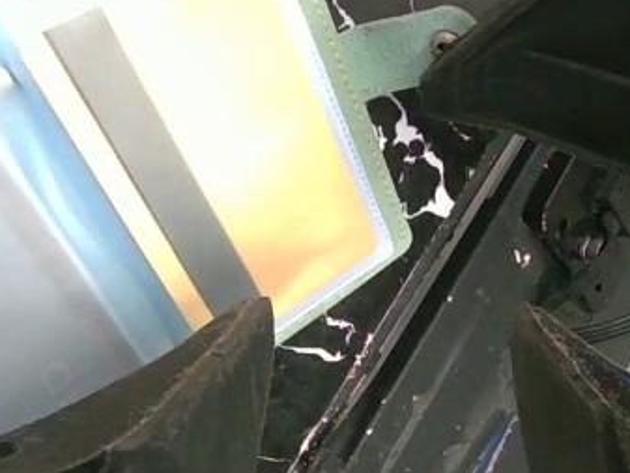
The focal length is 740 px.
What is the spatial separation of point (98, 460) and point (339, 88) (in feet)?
0.462

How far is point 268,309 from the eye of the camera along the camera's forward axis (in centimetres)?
14.5

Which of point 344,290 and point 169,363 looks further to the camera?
point 344,290

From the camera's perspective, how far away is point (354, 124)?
0.200 m

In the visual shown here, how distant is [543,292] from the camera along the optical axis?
0.949 ft

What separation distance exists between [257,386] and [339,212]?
3.00 inches

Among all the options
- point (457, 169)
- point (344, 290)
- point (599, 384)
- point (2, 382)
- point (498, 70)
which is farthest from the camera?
point (457, 169)

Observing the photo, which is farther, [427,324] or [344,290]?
[427,324]

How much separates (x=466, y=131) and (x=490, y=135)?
0.044 feet

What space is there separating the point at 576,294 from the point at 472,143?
90mm

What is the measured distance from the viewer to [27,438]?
0.270 ft

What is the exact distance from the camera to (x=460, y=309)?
10.30 inches

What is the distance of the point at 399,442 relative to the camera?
249mm

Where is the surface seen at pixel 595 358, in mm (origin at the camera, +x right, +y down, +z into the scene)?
(42, 18, 107)

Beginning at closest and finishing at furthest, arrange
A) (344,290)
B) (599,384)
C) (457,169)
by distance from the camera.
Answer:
(599,384) → (344,290) → (457,169)

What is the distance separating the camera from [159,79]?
0.547 ft

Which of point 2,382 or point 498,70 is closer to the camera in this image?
point 2,382

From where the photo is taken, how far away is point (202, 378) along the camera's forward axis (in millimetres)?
101

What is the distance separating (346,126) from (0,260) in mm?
91

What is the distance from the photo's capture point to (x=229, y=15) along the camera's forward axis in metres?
0.173

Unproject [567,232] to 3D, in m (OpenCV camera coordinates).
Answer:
(0.101, -0.001, 0.284)

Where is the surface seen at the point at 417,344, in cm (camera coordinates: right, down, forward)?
(3.6, 3.7, 25.1)
